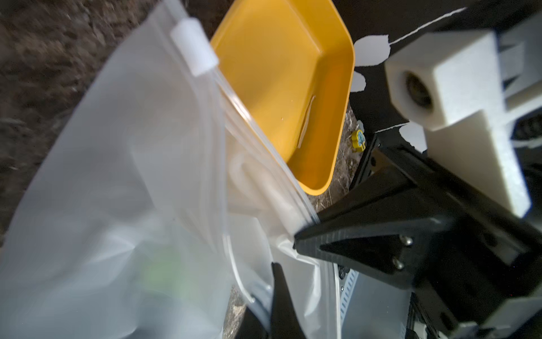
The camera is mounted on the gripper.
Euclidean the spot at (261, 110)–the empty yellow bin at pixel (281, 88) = 6.9 centimetres
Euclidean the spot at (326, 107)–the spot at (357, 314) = 46.0 centimetres
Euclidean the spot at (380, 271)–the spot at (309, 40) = 45.8 centimetres
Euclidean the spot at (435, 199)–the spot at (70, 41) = 31.5 centimetres
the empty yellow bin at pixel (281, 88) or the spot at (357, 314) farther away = the spot at (357, 314)
